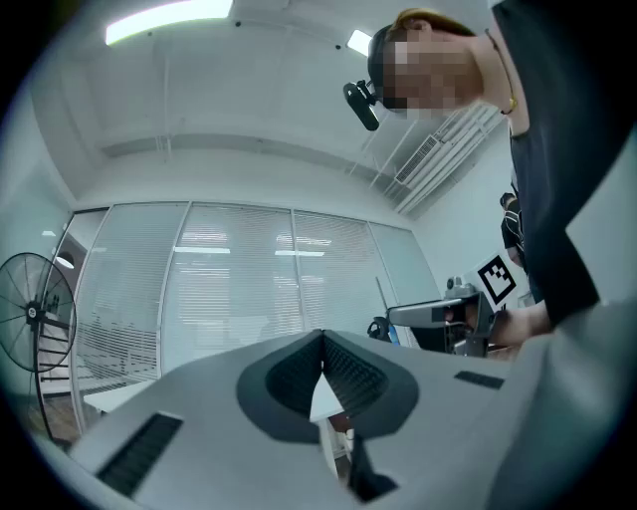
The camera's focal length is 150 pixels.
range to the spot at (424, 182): 1.9 metres
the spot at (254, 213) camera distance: 1.3 metres
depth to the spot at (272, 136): 1.5 metres
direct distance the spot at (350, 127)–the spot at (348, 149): 0.3 metres
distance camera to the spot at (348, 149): 1.9 metres
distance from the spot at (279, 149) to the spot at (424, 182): 2.2 metres
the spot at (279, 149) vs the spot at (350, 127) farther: The spot at (279, 149)
